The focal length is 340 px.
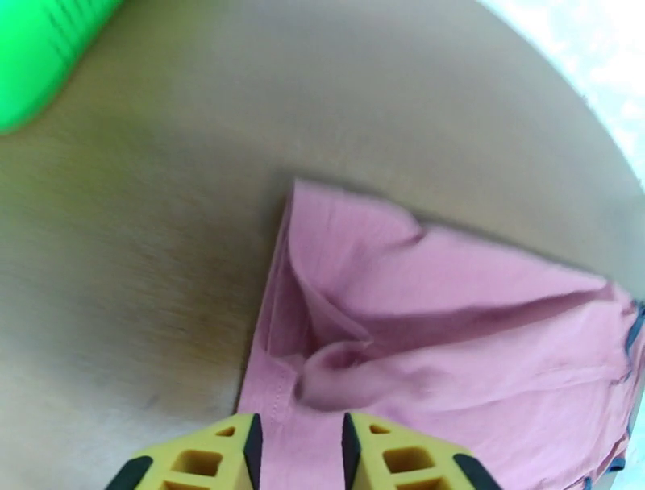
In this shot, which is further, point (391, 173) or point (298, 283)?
point (391, 173)

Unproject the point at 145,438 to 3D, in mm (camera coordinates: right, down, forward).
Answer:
(-72, 82, 121)

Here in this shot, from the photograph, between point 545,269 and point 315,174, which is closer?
point 315,174

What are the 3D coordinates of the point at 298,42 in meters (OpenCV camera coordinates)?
(-0.005, -0.121, 0.166)

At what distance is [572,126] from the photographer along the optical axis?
0.851ft

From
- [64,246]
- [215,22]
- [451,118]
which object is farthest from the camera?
[451,118]

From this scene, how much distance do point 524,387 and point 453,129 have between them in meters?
0.18

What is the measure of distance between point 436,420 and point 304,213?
0.14 meters

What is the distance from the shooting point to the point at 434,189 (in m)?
0.18

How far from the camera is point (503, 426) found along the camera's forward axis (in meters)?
0.18

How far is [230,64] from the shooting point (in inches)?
5.99

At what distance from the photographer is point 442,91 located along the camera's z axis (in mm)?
193

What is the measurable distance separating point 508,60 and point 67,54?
1.116ft

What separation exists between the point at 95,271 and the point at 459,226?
0.619 feet

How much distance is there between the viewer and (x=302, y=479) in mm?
139

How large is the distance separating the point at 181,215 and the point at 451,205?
14.4 centimetres

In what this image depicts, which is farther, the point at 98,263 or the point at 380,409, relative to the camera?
the point at 380,409

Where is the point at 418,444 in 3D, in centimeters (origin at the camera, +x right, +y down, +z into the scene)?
(2.5, 4.3, 6.5)

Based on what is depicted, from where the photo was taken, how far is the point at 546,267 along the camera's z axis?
20.7cm

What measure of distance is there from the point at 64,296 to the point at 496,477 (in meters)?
0.29

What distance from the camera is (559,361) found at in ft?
0.68

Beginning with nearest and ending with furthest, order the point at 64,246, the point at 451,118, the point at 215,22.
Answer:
1. the point at 64,246
2. the point at 215,22
3. the point at 451,118

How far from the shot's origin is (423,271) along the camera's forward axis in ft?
0.56
